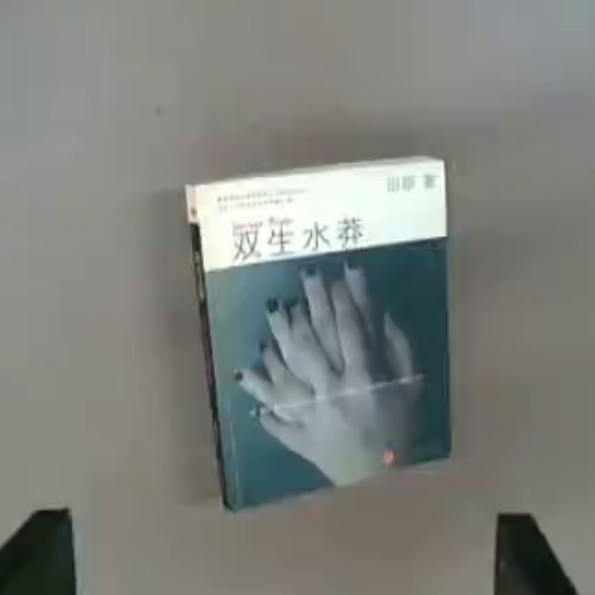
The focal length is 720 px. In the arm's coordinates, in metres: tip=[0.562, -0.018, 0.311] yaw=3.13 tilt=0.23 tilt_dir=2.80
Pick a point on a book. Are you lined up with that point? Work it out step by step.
Book: pixel (320, 261)
Where the gripper would land: (219, 286)
Gap right in the picture ≈ 0.063 m
Gap up in the picture ≈ 0.011 m
Picture right, in the arm's axes = (cos(yaw), sin(yaw)) = (cos(3.13), sin(3.13)) = (-1.000, 0.012)
Picture up, in the arm's axes = (-sin(yaw), cos(yaw)) = (-0.012, -1.000)
Move = gap right * picture right + gap up * picture up = 0.063 * (-1.000, 0.012) + 0.011 * (-0.012, -1.000) = (-0.063, -0.010) m
New position = tip + move = (0.562, -0.018) + (-0.063, -0.010) = (0.499, -0.028) m
Length of the move = sqrt((-0.063)^2 + (-0.010)^2) = 0.064 m
Lined up (within 0.02 m)? 0.064 >= 0.02, so no
